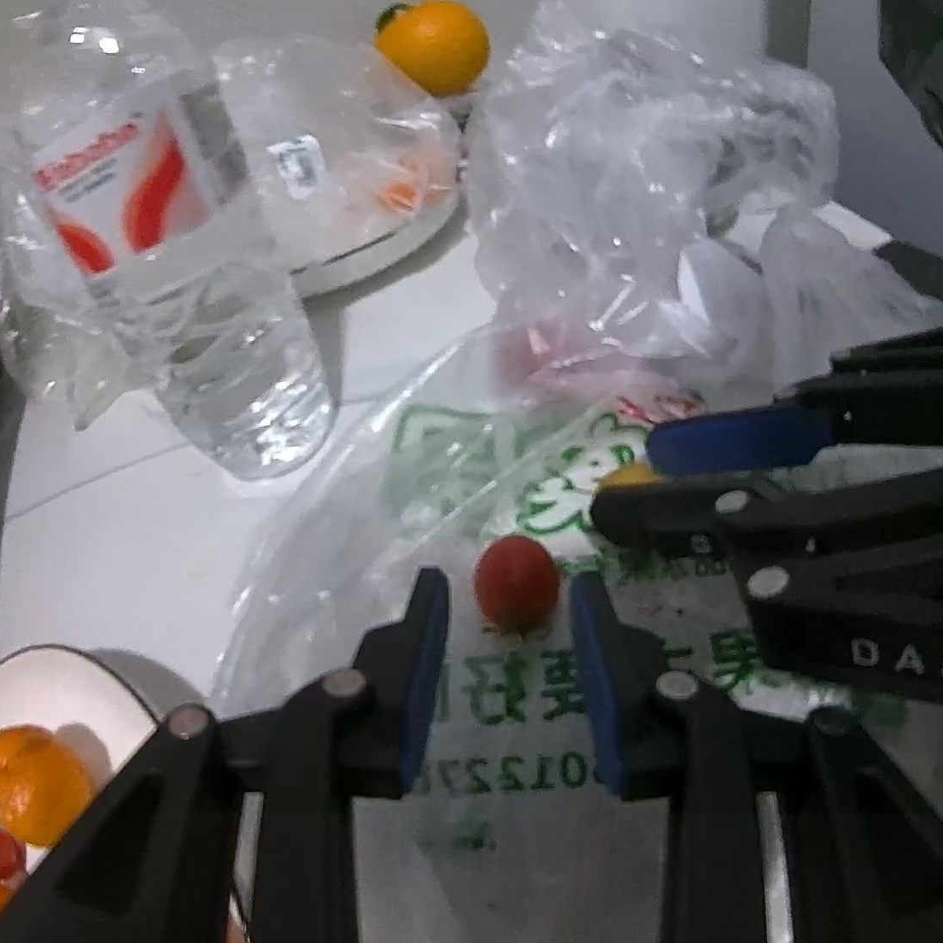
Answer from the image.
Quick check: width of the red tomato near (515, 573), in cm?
2.4 cm
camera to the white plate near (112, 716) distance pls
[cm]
12.0 cm
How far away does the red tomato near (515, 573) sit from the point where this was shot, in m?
0.142 m
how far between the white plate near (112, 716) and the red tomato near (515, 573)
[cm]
14.5 cm
